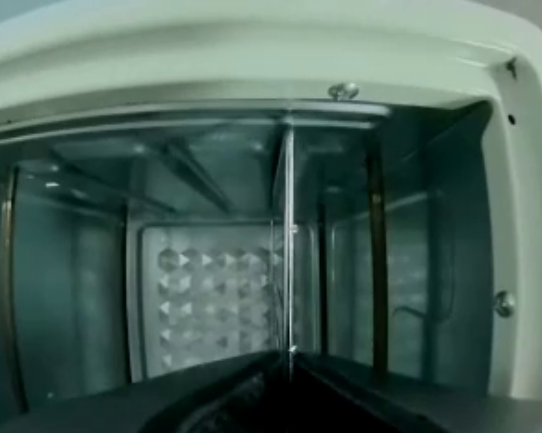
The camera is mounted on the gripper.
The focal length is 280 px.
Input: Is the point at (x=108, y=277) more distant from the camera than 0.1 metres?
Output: yes
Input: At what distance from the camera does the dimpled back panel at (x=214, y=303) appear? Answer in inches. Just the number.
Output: 11.8
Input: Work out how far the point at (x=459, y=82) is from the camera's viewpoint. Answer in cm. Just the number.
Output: 6.1
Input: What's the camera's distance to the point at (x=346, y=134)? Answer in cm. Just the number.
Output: 10.5
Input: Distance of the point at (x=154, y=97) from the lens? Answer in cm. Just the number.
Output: 6.5
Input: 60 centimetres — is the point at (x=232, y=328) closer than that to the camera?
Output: yes
